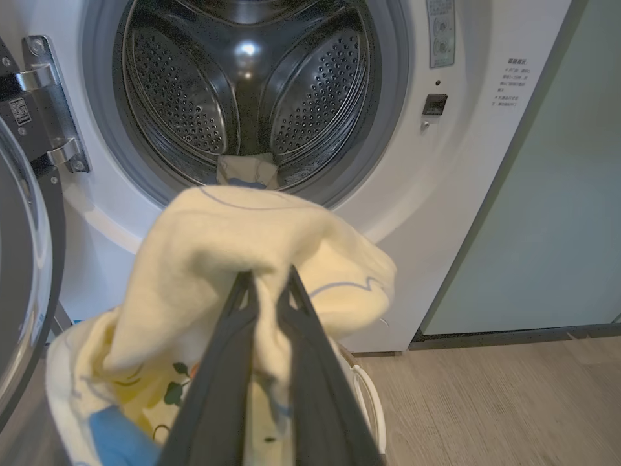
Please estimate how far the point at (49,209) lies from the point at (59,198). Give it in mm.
17 millimetres
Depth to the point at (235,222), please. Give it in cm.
9.1 centimetres
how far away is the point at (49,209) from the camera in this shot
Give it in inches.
11.4 inches
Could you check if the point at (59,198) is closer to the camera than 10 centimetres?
no
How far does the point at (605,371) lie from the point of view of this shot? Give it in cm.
69.6 centimetres
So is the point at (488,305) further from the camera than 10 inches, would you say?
yes
